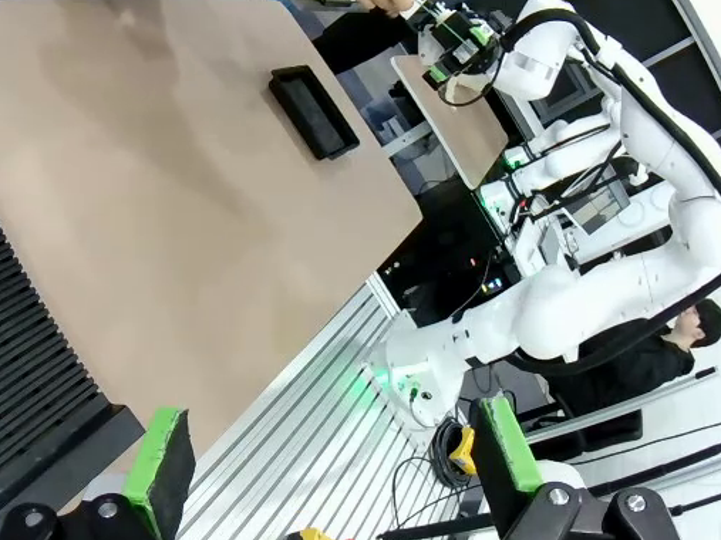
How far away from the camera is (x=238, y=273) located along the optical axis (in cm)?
62.5

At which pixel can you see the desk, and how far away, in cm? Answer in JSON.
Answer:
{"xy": [168, 178], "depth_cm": 59.5}

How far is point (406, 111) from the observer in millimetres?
2185

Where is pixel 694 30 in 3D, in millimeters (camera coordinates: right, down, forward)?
(2891, -2040, 3427)

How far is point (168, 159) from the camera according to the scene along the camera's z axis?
607 mm

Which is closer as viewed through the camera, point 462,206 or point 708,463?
point 708,463

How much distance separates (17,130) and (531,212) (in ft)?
7.135

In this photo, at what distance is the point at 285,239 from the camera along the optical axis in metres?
0.726

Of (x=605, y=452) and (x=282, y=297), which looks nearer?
(x=282, y=297)

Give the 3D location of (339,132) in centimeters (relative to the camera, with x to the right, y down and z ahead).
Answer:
(-3.9, -26.2, 96.0)

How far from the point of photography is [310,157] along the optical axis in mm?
868

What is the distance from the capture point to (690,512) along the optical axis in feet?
7.347

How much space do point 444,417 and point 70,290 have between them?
2.785 feet

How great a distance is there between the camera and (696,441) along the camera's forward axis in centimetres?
258.1

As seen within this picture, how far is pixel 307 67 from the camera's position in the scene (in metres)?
0.941

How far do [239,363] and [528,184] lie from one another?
1691mm

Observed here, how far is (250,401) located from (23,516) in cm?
48.6

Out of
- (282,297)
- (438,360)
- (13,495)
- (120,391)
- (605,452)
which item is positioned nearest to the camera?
(13,495)
